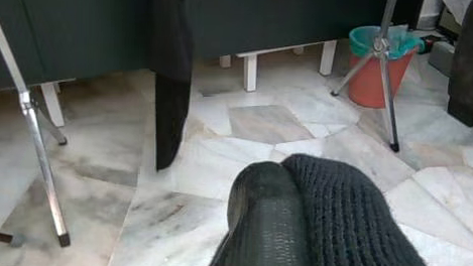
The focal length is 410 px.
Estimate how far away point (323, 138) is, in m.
1.363
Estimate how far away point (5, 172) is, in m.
1.134
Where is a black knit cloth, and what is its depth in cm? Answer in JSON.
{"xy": [330, 182], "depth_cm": 7.4}
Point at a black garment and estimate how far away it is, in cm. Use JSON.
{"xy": [170, 44], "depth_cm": 94.8}
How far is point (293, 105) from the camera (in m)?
1.518
